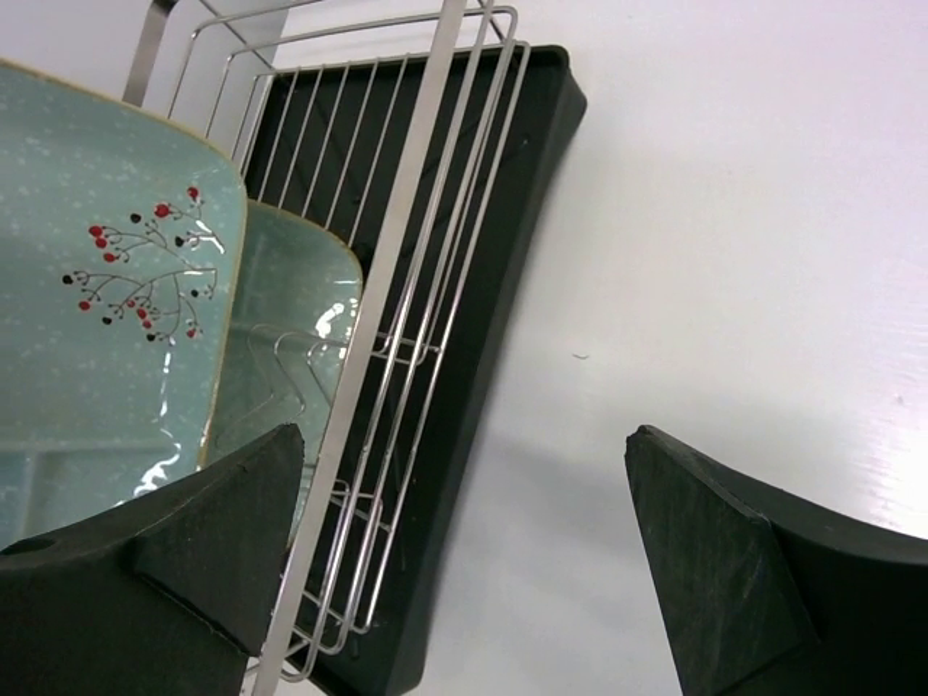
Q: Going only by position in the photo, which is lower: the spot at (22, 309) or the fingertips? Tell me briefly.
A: In the photo, the fingertips appear lower than the spot at (22, 309).
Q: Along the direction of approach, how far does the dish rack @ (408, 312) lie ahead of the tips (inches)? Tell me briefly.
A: About 6.3 inches, forward only.
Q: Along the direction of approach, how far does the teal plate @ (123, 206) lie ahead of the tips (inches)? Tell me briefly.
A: About 5.1 inches, forward only.
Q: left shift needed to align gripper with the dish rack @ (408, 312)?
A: Yes
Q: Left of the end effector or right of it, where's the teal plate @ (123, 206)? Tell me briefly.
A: Should be left.
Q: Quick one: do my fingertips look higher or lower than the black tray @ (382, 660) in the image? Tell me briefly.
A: In the image, the fingertips appear higher than the black tray @ (382, 660).
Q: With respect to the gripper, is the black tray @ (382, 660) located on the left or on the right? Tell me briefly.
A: Left, I think.
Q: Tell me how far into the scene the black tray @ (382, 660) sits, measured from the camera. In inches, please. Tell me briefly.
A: 13.2 inches.
